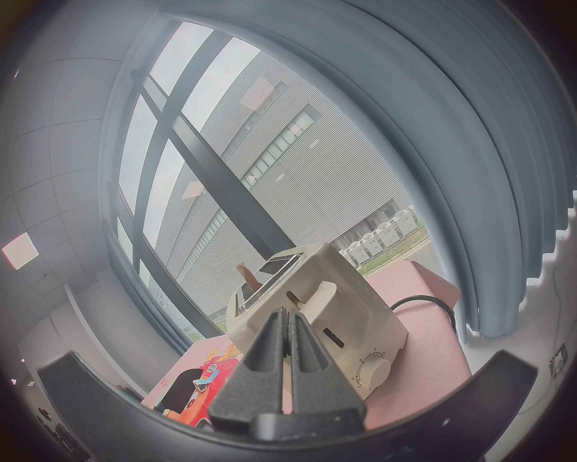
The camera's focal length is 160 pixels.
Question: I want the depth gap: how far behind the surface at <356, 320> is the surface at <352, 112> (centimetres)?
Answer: Approximately 18 cm.

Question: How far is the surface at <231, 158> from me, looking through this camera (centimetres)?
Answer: Depth: 62 cm.

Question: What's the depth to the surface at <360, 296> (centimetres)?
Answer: I'd say 12 cm.

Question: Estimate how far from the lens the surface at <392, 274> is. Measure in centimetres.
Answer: The surface at <392, 274> sits about 24 cm away.

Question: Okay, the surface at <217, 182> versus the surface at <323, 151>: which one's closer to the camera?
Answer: It's the surface at <323, 151>.

